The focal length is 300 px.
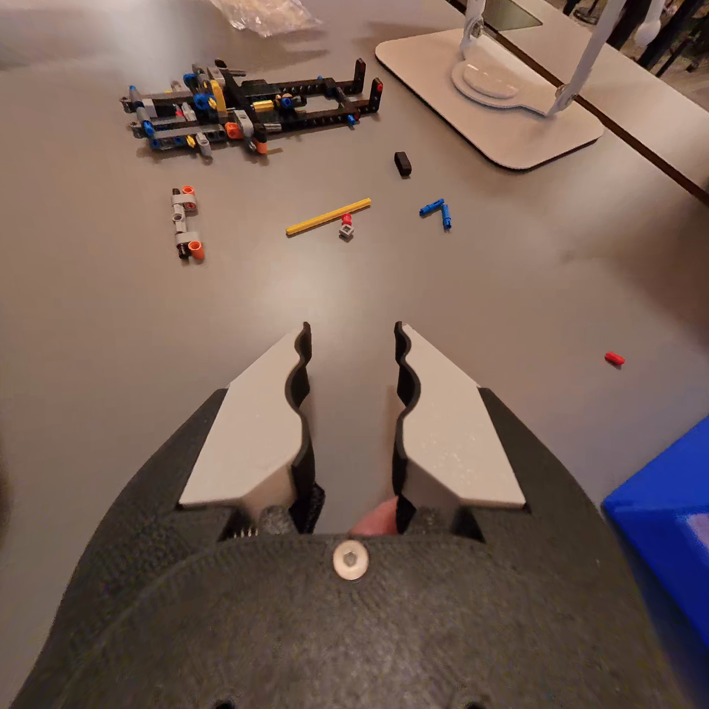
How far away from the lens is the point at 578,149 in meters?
0.30

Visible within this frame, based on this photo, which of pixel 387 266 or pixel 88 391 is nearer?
pixel 88 391

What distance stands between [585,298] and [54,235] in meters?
0.36

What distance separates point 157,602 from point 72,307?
0.19 metres

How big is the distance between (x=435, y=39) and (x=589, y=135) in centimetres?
21.1

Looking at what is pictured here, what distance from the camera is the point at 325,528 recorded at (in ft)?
0.46

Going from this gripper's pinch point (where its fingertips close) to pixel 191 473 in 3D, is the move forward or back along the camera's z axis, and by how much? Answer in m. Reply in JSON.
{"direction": "back", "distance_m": 0.086}

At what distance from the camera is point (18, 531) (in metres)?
0.13

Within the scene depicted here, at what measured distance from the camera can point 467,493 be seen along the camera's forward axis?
0.06 m

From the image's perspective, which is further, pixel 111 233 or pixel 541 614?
pixel 111 233

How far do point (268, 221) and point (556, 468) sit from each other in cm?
21.8

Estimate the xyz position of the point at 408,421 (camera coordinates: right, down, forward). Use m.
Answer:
(0.015, 0.018, 0.081)

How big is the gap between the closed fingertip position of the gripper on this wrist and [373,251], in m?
0.09

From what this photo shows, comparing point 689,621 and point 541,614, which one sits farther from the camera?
point 689,621

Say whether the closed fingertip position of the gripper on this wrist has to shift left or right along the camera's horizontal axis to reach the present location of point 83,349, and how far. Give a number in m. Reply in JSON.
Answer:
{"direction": "left", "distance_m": 0.147}

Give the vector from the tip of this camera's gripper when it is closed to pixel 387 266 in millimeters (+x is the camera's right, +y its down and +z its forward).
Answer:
(23, -47, 57)

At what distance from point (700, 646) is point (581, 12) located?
14.426ft

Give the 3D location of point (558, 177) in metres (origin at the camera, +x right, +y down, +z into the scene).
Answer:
(0.191, -0.165, 0.277)

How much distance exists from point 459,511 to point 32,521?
17.8cm

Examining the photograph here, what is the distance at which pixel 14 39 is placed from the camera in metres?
0.26

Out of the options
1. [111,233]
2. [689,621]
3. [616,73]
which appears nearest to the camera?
[689,621]

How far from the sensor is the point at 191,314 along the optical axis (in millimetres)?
176

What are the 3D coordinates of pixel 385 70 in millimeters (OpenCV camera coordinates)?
(33, -302, 316)

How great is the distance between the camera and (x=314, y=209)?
8.78 inches

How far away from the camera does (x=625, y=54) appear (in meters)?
2.37

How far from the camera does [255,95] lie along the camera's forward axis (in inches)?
10.04

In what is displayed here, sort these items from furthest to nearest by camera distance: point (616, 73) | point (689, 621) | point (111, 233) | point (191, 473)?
point (616, 73) > point (111, 233) > point (689, 621) > point (191, 473)
